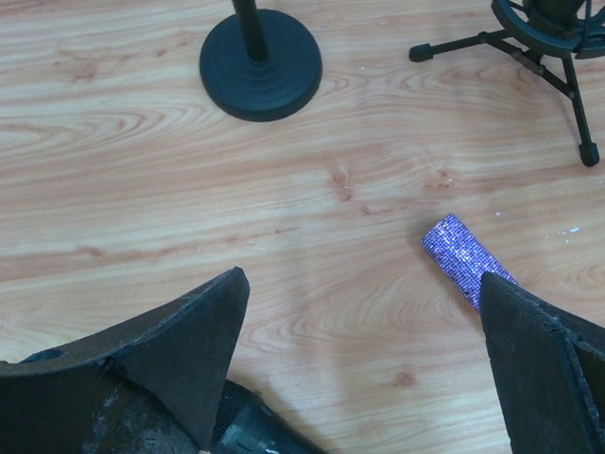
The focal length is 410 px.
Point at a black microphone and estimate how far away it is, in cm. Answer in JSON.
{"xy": [252, 430], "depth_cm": 27.1}
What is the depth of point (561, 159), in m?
0.376
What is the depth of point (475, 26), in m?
0.404
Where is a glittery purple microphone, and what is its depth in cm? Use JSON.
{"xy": [450, 243], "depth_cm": 31.6}
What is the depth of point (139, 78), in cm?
37.0
